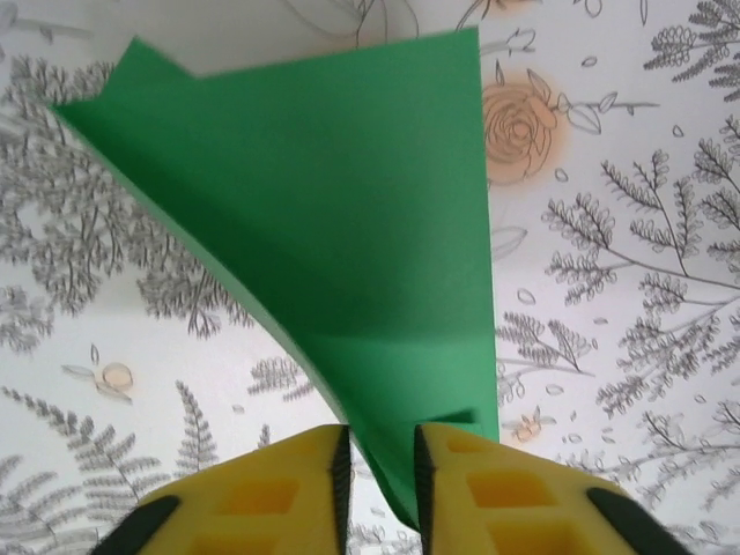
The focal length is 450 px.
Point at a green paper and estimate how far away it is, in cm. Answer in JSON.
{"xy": [319, 179], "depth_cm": 10.1}
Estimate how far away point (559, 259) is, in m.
0.136
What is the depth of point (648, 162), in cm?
13.1
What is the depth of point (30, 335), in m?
0.115
